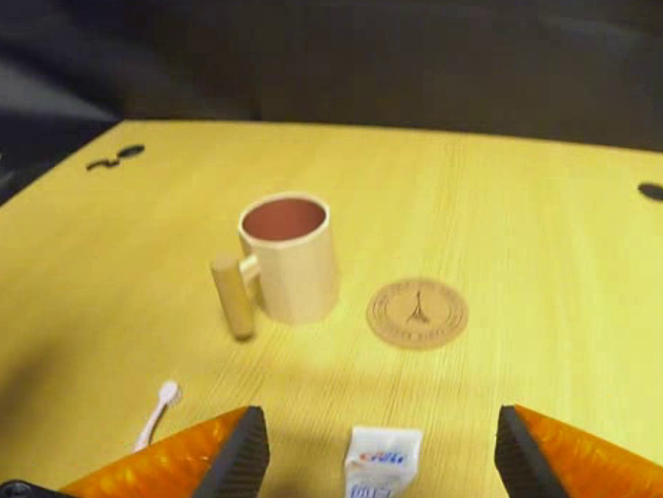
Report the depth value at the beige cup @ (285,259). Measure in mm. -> In this image, the depth of the beige cup @ (285,259) is roughly 350mm.
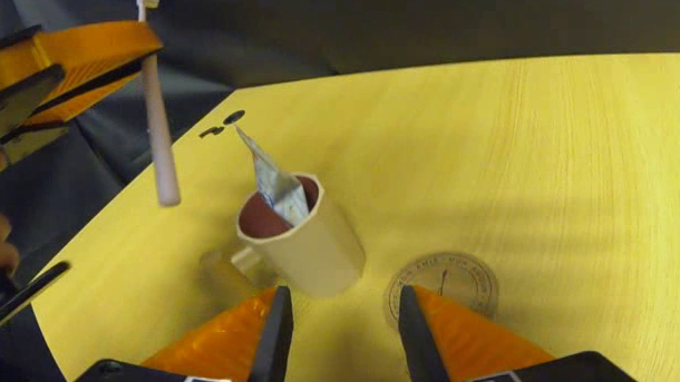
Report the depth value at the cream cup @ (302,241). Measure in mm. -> In this image, the depth of the cream cup @ (302,241) is roughly 243mm.
